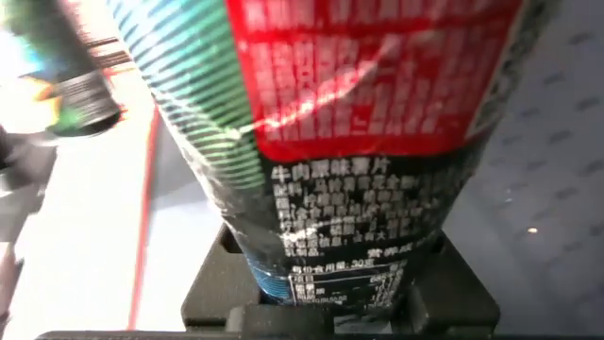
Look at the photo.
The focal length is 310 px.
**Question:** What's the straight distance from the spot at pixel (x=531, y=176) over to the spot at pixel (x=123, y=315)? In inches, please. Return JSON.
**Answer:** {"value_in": 12.4}

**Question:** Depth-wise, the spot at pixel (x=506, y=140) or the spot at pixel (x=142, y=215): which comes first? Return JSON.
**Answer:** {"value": "spot at pixel (x=506, y=140)"}

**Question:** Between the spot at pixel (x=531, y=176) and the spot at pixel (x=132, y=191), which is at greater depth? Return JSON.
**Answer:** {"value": "spot at pixel (x=132, y=191)"}

